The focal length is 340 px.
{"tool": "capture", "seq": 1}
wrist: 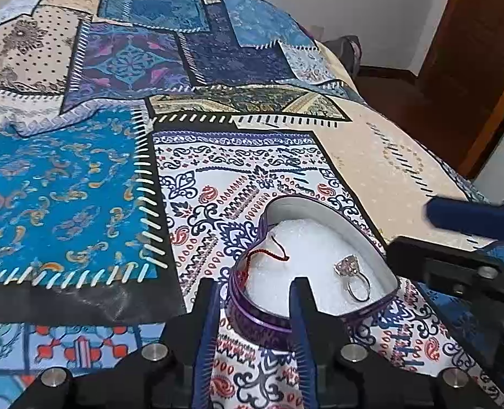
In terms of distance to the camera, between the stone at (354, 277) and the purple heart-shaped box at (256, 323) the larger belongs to the stone.
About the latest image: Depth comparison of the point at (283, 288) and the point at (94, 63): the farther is the point at (94, 63).
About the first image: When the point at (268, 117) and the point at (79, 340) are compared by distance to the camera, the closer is the point at (79, 340).
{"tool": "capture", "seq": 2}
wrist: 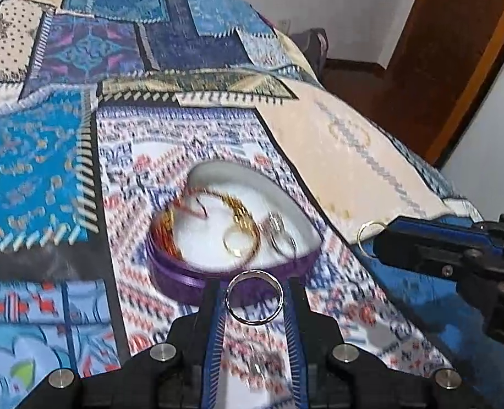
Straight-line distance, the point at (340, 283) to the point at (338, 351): 14 cm.
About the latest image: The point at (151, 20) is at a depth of 65 cm.
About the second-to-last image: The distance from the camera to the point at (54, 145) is 30 cm.
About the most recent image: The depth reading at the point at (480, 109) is 102 cm.
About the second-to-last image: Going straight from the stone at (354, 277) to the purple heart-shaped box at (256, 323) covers 7 cm.
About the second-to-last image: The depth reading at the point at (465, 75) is 162 cm.
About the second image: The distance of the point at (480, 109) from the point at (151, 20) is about 114 cm.
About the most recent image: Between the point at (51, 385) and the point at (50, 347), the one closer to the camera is the point at (51, 385).
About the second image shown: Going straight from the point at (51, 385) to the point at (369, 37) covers 237 cm.
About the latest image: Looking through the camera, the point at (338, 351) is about 8 cm away.
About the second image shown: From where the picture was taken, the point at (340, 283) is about 21 cm away.
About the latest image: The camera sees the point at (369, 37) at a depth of 195 cm.
